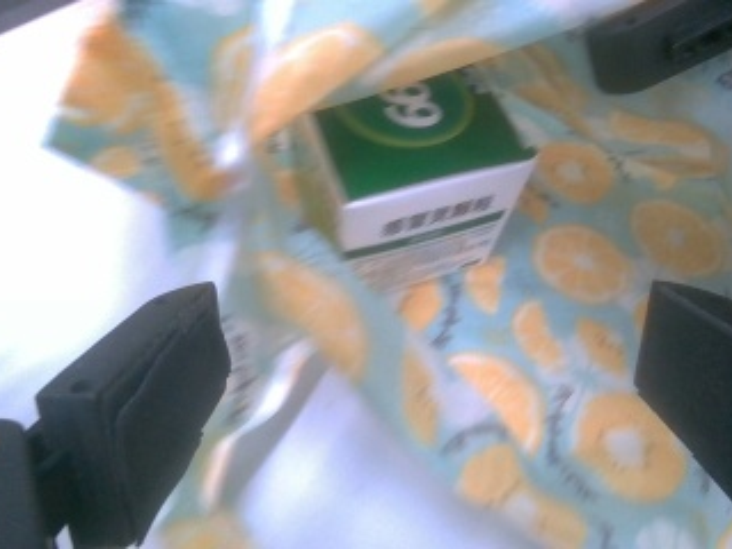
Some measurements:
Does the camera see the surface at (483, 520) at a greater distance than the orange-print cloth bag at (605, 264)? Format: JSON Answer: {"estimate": false}
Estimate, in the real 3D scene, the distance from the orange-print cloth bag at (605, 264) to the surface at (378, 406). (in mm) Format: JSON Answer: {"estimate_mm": 152}
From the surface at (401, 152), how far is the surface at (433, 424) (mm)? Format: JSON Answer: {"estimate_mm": 95}
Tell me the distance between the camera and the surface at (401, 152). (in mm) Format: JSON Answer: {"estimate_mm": 175}
